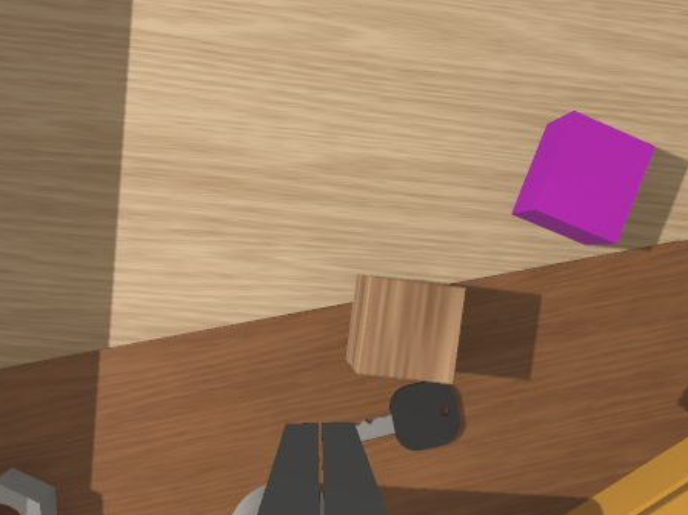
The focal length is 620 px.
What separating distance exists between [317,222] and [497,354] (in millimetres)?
95

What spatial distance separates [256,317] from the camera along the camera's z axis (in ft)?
0.839

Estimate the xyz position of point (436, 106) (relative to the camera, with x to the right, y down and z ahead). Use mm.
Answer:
(38, -62, 265)

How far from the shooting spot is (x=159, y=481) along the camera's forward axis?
0.813ft

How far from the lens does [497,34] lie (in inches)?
10.58

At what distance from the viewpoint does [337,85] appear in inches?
10.26

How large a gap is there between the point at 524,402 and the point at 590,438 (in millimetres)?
34

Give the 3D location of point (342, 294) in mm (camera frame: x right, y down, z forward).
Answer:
(-1, 16, 260)

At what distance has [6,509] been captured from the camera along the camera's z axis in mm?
241

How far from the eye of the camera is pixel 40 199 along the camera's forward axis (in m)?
0.246

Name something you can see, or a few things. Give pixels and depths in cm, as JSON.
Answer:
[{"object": "cube", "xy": [405, 329], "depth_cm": 22.4}, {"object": "block", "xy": [584, 180], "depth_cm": 24.7}, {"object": "key", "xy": [417, 417], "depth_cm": 25.8}]

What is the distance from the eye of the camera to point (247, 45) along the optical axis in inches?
10.10

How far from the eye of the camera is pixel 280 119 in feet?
0.846
